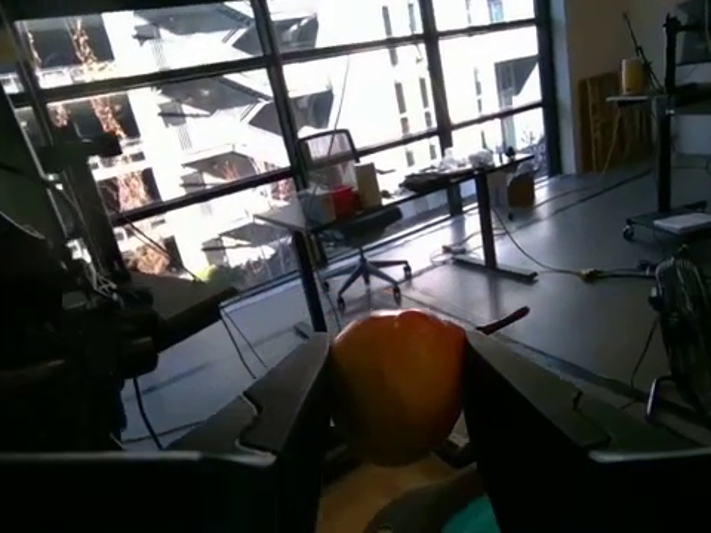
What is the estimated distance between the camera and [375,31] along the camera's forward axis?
12.929 ft

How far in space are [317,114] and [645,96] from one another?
226.4cm

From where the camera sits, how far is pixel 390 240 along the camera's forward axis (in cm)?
400.6

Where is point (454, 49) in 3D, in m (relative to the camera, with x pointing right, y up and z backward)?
(0.904, 1.994, -4.389)

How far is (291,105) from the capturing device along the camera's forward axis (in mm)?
3688

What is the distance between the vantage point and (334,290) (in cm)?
344.5

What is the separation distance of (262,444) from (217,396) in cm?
261.9

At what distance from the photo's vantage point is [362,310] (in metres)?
3.19

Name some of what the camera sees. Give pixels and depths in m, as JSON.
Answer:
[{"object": "orange fruit", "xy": [397, 387], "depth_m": 0.087}]

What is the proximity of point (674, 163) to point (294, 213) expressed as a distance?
315.4 centimetres

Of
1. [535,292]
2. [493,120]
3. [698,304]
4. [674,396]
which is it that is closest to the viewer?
[698,304]

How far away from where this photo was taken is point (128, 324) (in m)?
0.37

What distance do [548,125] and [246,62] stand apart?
3.31 metres

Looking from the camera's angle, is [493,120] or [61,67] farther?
[493,120]

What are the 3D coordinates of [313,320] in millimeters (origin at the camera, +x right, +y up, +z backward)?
(-241, -309, -2753)

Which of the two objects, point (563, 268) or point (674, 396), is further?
point (563, 268)

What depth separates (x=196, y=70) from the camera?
333.2 centimetres

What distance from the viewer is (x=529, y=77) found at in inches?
193.72
